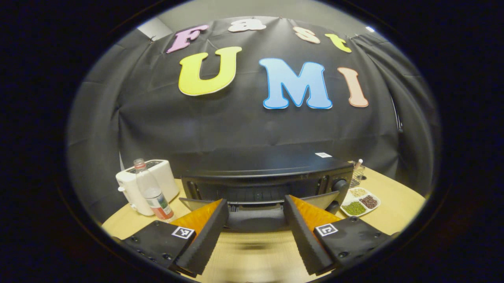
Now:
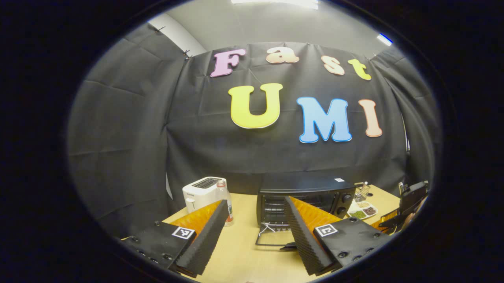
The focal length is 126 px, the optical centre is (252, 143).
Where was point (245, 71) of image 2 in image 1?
[203, 42]
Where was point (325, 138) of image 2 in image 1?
[298, 103]
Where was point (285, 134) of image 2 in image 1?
[245, 100]
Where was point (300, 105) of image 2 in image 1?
[263, 66]
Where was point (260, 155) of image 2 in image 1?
[212, 129]
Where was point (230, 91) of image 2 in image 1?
[181, 61]
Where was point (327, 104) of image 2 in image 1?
[299, 67]
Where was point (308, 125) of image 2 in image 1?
[274, 87]
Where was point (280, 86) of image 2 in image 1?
[239, 49]
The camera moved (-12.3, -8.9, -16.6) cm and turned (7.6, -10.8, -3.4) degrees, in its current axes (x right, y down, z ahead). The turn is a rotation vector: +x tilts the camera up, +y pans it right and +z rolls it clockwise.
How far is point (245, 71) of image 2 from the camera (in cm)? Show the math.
In image 1: (203, 42)
Lens distortion: too large to triangulate
Depth by eye ≈ 81.9 cm
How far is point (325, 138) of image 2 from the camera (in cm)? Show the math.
In image 1: (298, 103)
Lens distortion: too large to triangulate
Depth by eye ≈ 68.2 cm
